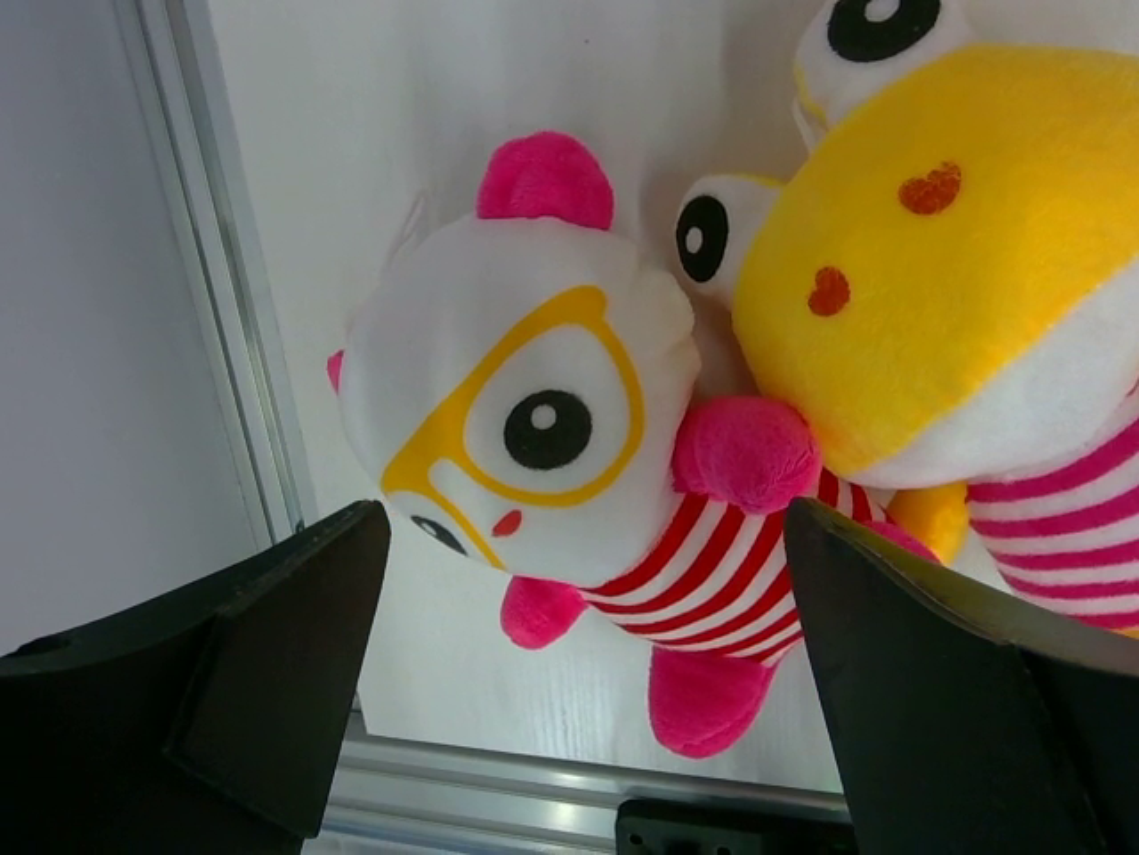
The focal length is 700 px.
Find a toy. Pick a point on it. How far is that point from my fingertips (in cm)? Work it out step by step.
Where the fingertips would meet: pixel (583, 518), depth ≈ 14.9 cm
Toy: pixel (511, 374), depth ≈ 16.8 cm
Ahead = object depth - fingertip depth = 16.8 - 14.9 = 1.9 cm
Right of the fingertips ≈ -1.7 cm
Down from the fingertips ≈ -3.2 cm
Distance = √(ahead² + right² + down²) = √(1.9² + (-1.7)² + (-3.2)²) = 4.1 cm
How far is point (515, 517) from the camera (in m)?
0.185
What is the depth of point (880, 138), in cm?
15.1
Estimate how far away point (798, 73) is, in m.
0.176
